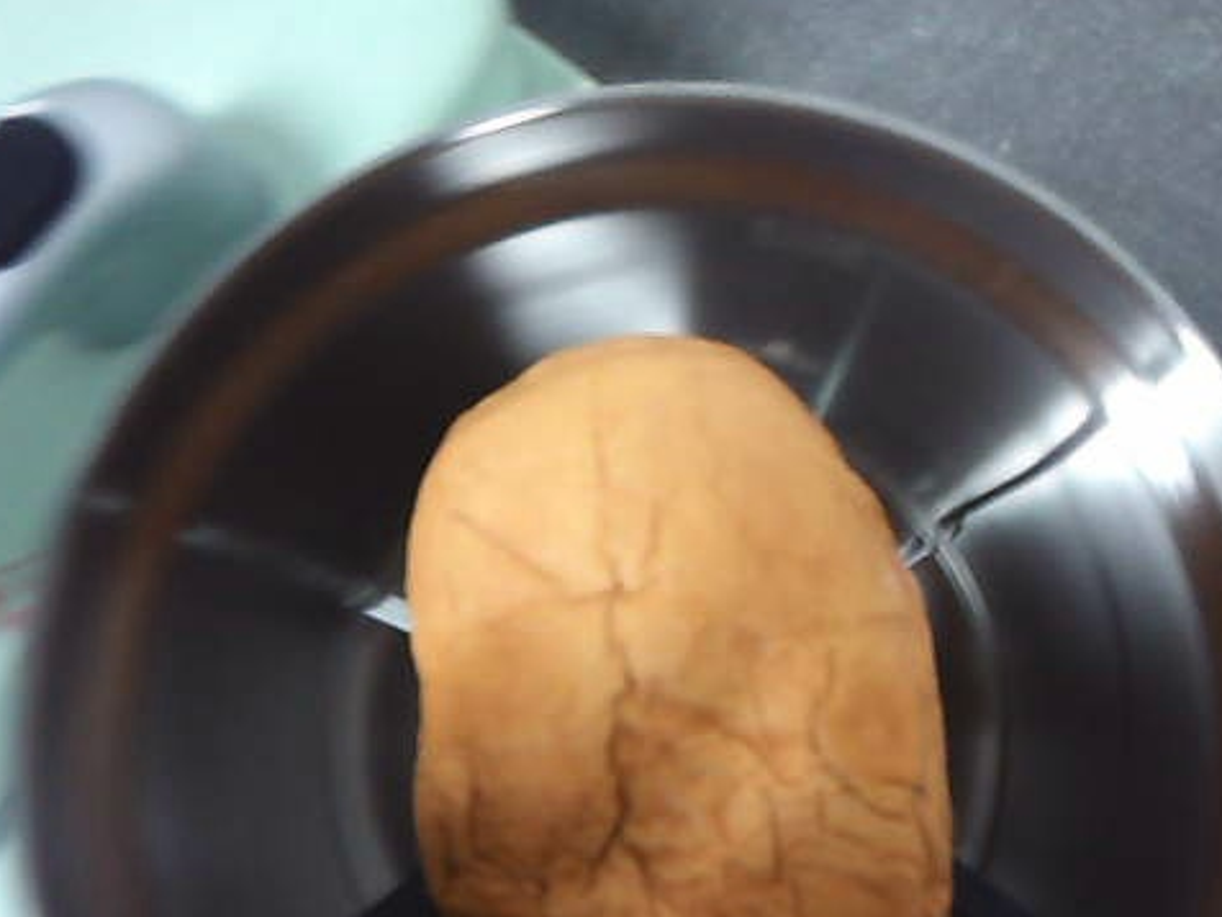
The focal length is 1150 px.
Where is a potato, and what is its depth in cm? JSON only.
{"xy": [684, 802], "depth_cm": 9.6}
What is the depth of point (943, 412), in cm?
15.1
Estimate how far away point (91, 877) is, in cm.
13.6
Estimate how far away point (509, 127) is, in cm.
13.8
